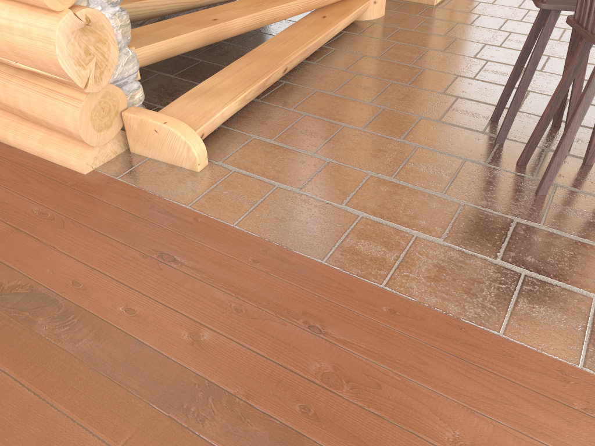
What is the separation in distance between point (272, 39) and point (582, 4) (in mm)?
2352

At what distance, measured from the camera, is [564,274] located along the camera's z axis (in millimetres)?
2351

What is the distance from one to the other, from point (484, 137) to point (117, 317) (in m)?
2.47

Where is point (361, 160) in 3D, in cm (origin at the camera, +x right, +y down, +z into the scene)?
(38, -38, 310)

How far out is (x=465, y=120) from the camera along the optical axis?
11.5 ft

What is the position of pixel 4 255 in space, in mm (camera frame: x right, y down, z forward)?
(-1381, 155, 2427)

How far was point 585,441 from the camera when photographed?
173 centimetres

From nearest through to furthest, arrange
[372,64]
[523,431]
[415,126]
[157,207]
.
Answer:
1. [523,431]
2. [157,207]
3. [415,126]
4. [372,64]

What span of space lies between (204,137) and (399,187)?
47.5 inches

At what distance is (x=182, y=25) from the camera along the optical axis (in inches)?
142

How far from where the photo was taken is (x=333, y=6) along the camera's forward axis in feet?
15.9

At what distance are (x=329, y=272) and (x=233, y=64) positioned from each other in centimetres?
204

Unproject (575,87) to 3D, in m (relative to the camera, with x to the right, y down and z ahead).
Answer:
(1.61, -0.78, 2.99)

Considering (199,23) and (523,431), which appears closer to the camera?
(523,431)

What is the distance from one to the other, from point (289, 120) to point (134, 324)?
1.87 meters

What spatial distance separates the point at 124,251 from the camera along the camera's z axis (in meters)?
2.46

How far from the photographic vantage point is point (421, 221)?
2645 millimetres

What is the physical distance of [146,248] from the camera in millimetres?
2471

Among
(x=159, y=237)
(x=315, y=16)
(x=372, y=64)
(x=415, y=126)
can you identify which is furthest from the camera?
(x=315, y=16)

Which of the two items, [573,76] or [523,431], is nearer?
[523,431]

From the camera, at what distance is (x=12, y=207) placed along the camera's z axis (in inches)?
107

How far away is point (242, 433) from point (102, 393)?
541mm

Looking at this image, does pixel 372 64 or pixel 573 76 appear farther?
pixel 372 64
